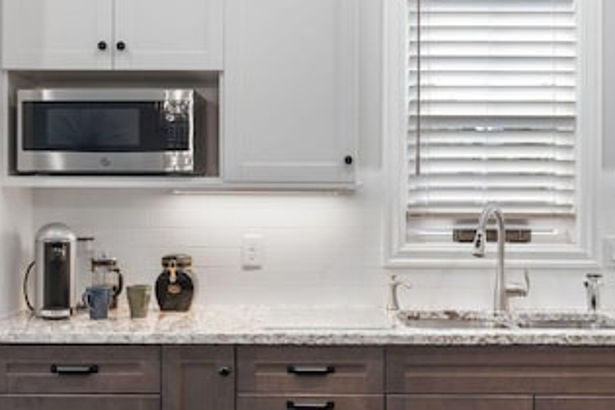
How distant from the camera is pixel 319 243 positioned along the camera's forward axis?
325 cm

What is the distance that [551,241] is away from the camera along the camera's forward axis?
326cm

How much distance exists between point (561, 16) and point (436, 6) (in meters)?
0.49

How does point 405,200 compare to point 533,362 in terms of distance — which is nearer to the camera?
point 533,362

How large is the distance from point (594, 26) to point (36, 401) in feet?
8.03

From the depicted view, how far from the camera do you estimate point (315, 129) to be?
2.88 m

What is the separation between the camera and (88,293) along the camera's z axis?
287 cm

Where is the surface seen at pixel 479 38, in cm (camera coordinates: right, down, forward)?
(68, -66, 326)

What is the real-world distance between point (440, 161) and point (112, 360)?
1.47 m

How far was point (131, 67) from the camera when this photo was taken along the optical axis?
2892mm

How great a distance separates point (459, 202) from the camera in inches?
129

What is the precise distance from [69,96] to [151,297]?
0.84m

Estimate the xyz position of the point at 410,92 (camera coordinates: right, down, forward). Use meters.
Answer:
(0.41, -0.44, 3.26)

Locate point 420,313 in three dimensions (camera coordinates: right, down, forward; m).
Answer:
(0.43, 0.41, 3.17)

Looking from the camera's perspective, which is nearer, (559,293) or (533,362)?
(533,362)

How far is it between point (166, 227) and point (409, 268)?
963mm

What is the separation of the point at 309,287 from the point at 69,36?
4.25 ft

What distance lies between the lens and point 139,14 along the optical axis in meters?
2.88

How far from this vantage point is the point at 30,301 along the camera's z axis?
303 cm

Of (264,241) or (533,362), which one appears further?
(264,241)

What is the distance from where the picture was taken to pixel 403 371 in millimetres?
2602
